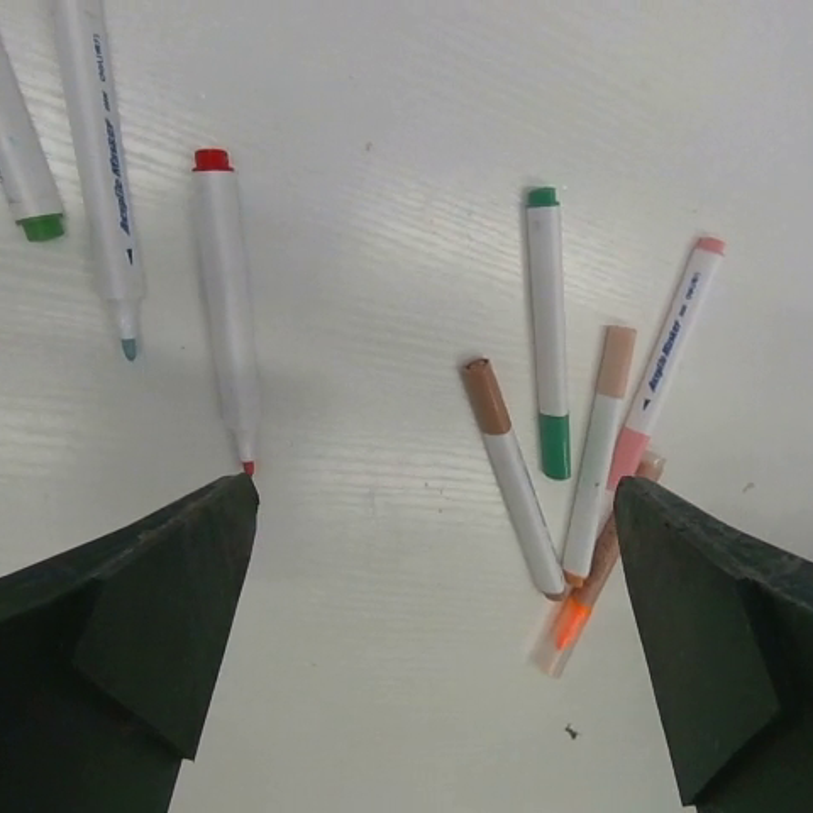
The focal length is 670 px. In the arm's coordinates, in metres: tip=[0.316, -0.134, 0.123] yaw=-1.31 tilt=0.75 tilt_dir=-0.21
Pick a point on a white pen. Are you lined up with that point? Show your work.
White pen: at (80, 26)
Where the gripper would land if lowered straight down: (331, 395)
Gap right in the image ~ -0.068 m
Gap up in the image ~ 0.117 m
Image right, in the arm's axes = (cos(yaw), sin(yaw)) = (cos(-1.31), sin(-1.31)) = (0.258, -0.966)
Image up, in the arm's axes = (-sin(yaw), cos(yaw)) = (0.966, 0.258)
Move = gap right * image right + gap up * image up = -0.068 * (0.258, -0.966) + 0.117 * (0.966, 0.258) = (0.095, 0.096) m
Target = tip + move = (0.316, -0.134) + (0.095, 0.096) = (0.411, -0.038) m
Distance to move = sqrt(0.095**2 + 0.096**2) = 0.135 m
Lined up (within 0.02 m)? 0.135 >= 0.02, so no
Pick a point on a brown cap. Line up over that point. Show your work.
Brown cap: at (483, 390)
Where the gripper would land if lowered straight down: (331, 395)
Gap right in the image ~ 0.060 m
Gap up in the image ~ -0.001 m
Image right, in the arm's axes = (cos(yaw), sin(yaw)) = (cos(-1.31), sin(-1.31)) = (0.258, -0.966)
Image up, in the arm's axes = (-sin(yaw), cos(yaw)) = (0.966, 0.258)
Move = gap right * image right + gap up * image up = 0.060 * (0.258, -0.966) + (-0.001) * (0.966, 0.258) = (0.015, -0.058) m
Target = tip + move = (0.316, -0.134) + (0.015, -0.058) = (0.331, -0.192) m
Distance to move = sqrt(0.015**2 + (-0.058)**2) = 0.060 m
Already lined up (within 0.02 m)? 0.060 >= 0.02, so no
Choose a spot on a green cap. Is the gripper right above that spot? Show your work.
Green cap: at (554, 444)
Where the gripper would land if lowered straight down: (331, 395)
Gap right in the image ~ 0.095 m
Gap up in the image ~ -0.029 m
Image right, in the arm's axes = (cos(yaw), sin(yaw)) = (cos(-1.31), sin(-1.31)) = (0.258, -0.966)
Image up, in the arm's axes = (-sin(yaw), cos(yaw)) = (0.966, 0.258)
Move = gap right * image right + gap up * image up = 0.095 * (0.258, -0.966) + (-0.029) * (0.966, 0.258) = (-0.004, -0.099) m
Target = tip + move = (0.316, -0.134) + (-0.004, -0.099) = (0.312, -0.233) m
Distance to move = sqrt((-0.004)**2 + (-0.099)**2) = 0.099 m
Lined up (within 0.02 m)? 0.099 >= 0.02, so no
